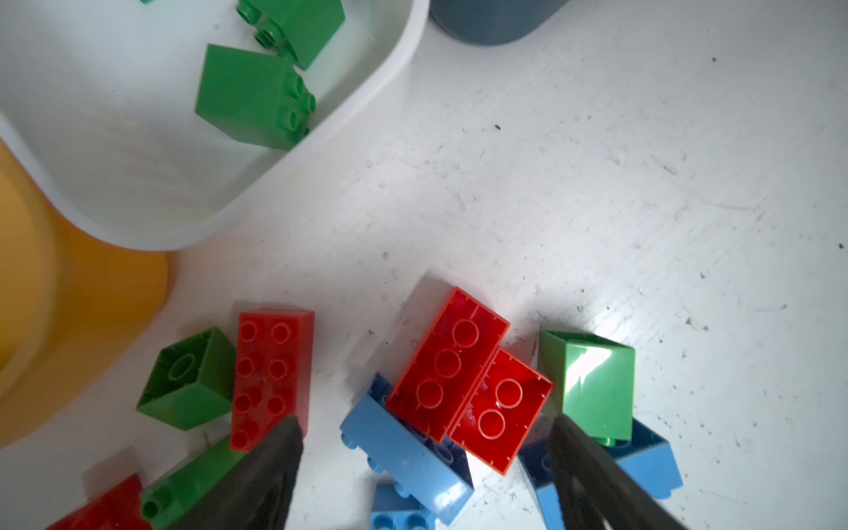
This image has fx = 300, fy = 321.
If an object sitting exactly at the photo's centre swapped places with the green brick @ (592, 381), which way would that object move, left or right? Right.
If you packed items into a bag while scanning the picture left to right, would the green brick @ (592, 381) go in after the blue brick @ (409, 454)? Yes.
